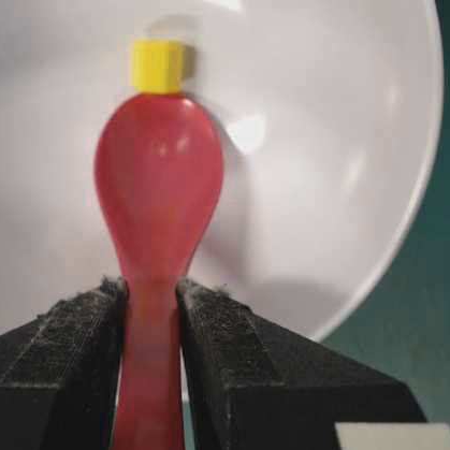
| gripper opening for the tiny bright yellow hexagonal block | 1.5 centimeters. |
| distance the pink-red ceramic soup spoon at column 159, row 205 to the tiny bright yellow hexagonal block at column 157, row 64 | 5.2 centimeters. |
